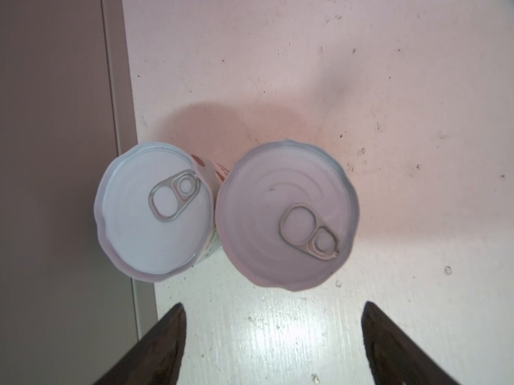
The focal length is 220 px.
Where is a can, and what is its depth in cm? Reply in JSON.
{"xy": [288, 209], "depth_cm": 11.4}
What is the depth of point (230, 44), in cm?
18.6
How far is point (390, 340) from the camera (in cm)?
7.2
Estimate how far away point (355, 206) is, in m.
0.109
